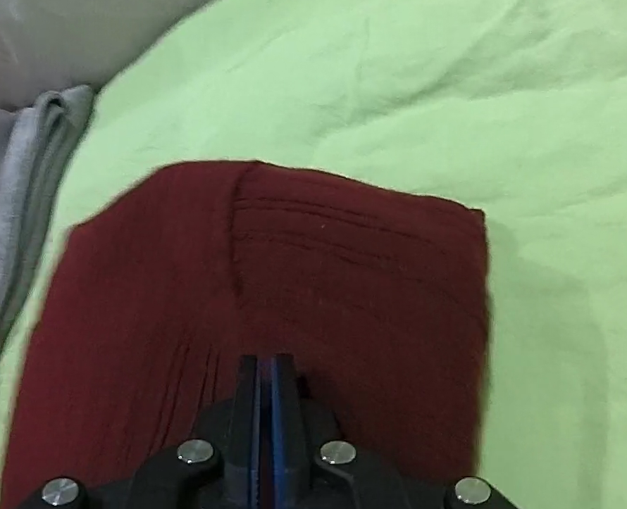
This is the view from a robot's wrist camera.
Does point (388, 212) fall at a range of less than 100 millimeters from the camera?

nope

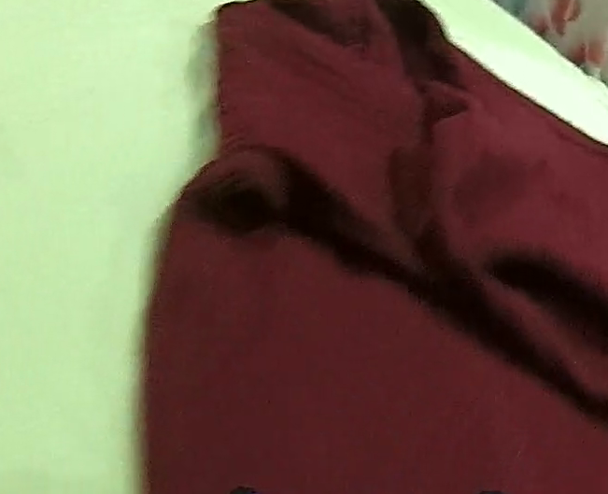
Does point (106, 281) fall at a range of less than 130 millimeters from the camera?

nope

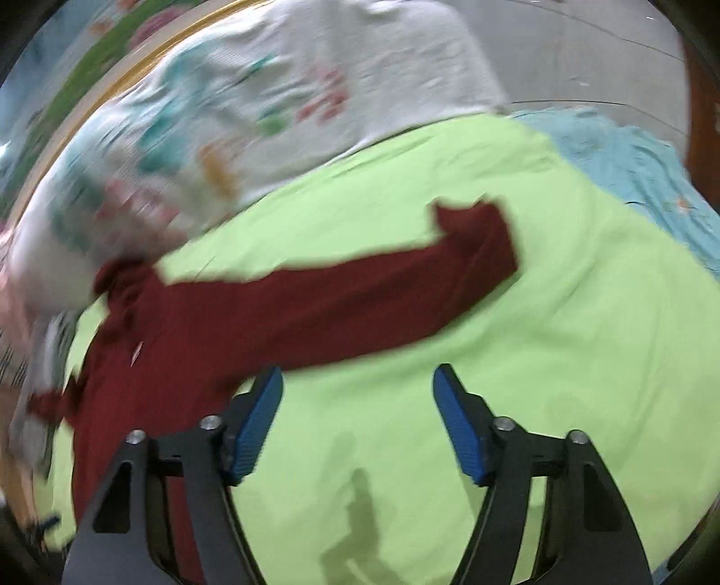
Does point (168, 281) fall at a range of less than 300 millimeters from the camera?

nope

